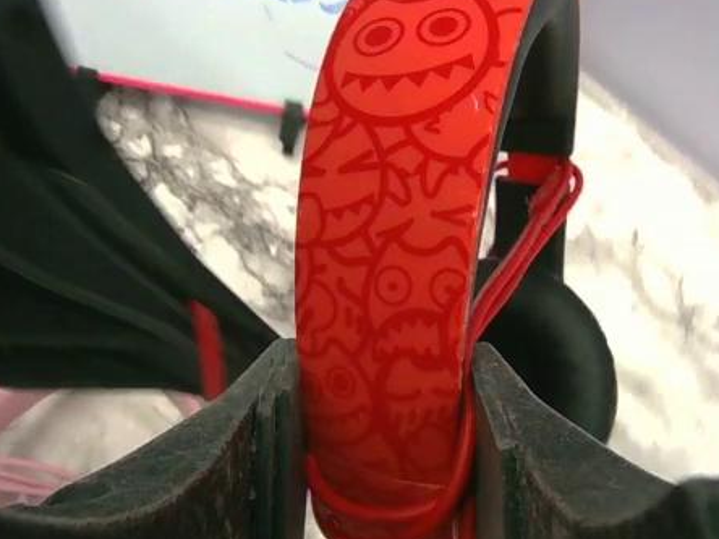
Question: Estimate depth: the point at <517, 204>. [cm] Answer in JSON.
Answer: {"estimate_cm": 22.9}

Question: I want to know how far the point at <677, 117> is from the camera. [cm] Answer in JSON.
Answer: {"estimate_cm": 58.1}

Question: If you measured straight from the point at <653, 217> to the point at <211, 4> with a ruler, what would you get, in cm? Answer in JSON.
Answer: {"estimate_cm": 38.2}

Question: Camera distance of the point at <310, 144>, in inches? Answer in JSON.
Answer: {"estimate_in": 4.7}

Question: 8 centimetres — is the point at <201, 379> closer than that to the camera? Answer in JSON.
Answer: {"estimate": false}

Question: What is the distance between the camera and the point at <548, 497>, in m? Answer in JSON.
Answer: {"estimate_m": 0.066}

